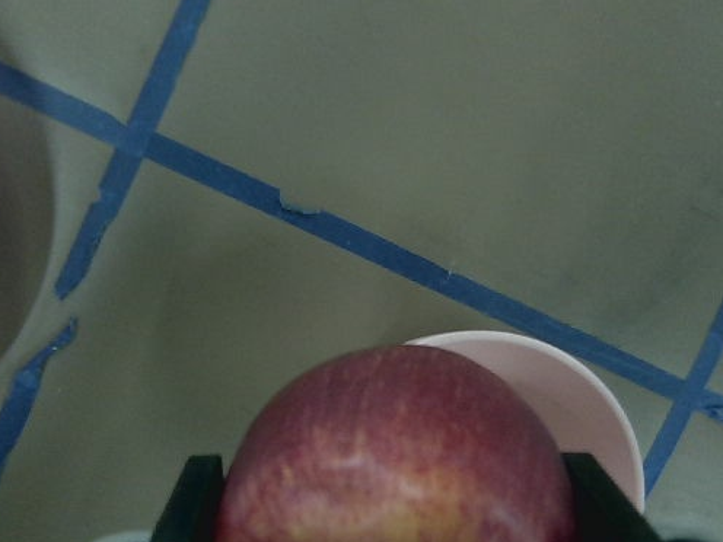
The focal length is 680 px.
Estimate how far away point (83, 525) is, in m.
0.258
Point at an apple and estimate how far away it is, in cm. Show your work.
Location: (395, 523)
Opposite edges: (220, 510), (572, 510)
Size in pixels = 572 - 220 = 352 px
Real size ~ 6.7 cm
Depth = focal length * real size / size in pixels = 680 * 6.7 / 352 = 12.9 cm
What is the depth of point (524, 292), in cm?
26.9
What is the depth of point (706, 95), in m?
0.267
